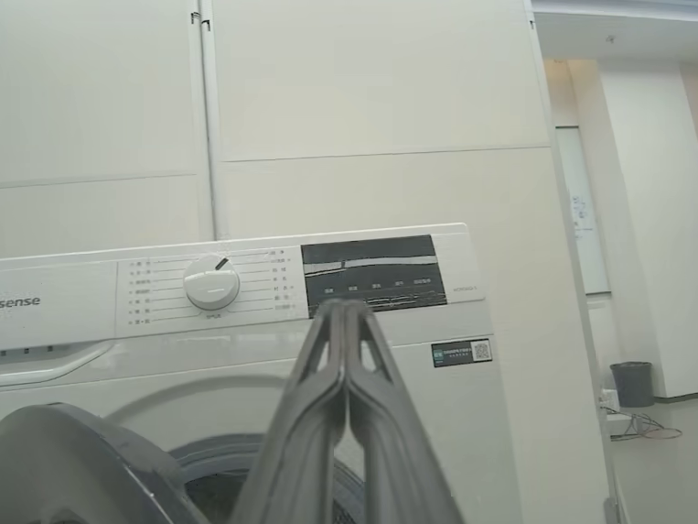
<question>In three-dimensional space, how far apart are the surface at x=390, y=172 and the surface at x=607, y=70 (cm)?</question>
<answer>Straight line: 306.5 centimeters.</answer>
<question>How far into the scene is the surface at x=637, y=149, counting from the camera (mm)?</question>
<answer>Around 3302 millimeters.</answer>
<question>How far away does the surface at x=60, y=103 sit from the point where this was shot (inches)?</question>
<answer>Looks like 43.0 inches.</answer>
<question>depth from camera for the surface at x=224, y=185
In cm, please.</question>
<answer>The camera is 110.8 centimeters from the surface at x=224, y=185.</answer>
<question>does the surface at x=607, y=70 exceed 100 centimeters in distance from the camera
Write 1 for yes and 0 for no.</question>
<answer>1</answer>
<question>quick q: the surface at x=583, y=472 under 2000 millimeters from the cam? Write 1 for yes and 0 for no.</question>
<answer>1</answer>
